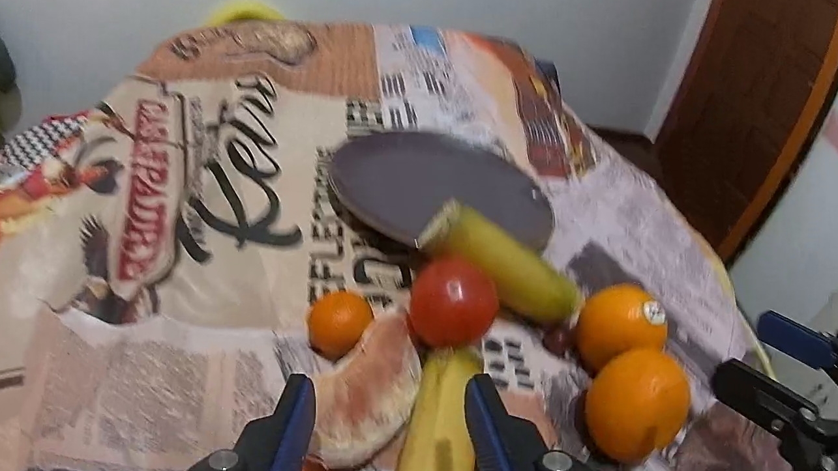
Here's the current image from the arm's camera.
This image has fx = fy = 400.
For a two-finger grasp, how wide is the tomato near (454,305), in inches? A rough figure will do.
2
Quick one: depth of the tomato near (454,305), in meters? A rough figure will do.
0.19
